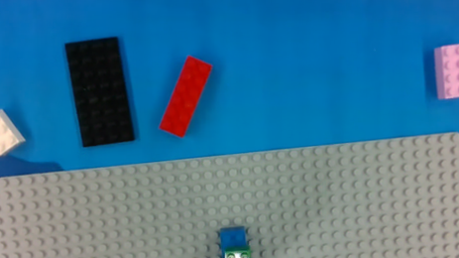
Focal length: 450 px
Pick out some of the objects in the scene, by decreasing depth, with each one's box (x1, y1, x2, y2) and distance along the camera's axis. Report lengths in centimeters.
1. blue lego brick: [219, 226, 248, 255]; 28.0 cm
2. red lego brick: [160, 56, 212, 137]; 27.1 cm

